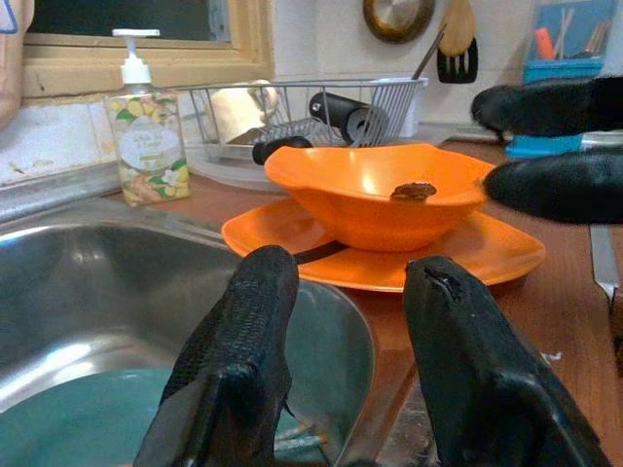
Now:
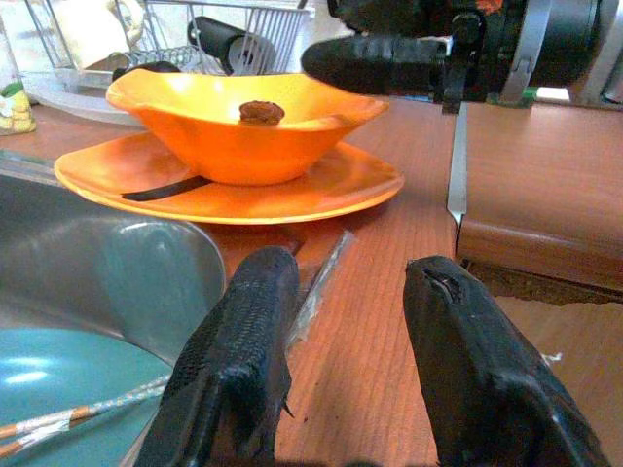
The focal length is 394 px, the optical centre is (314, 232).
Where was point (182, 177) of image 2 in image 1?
[322, 242]
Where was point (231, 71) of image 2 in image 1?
[349, 139]
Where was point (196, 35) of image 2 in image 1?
[317, 109]
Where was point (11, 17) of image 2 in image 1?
[181, 105]
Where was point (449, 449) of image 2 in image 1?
on the gripper
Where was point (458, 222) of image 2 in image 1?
[609, 296]
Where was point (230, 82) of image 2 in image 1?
[361, 154]
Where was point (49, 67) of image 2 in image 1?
[201, 143]
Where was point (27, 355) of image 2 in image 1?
hidden
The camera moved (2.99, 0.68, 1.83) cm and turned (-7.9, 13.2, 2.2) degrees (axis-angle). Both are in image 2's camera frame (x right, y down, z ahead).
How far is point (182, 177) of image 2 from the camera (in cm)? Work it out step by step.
In image 1: (322, 242)
Lens distortion: small
Corrected for the turn = (322, 242) rotated by (7.9, -13.2, -2.2) degrees = (229, 188)
Disparity in x = 229 − 182 = 47 px
Pixels from centre = 229 − 314 = -85 px
Depth = (focal length × move right − pixels from centre × move ahead) ÷ disparity = (394 × 2.99 − (-85) × 1.83) ÷ 47 = (1178.06 − (-155.55)) ÷ 47 = 1333.61 ÷ 47 = 28.4 cm
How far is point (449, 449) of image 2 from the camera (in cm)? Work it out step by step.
In image 1: it moves with the camera, so can't triangulate
Estimated depth ≈ 7.0 cm
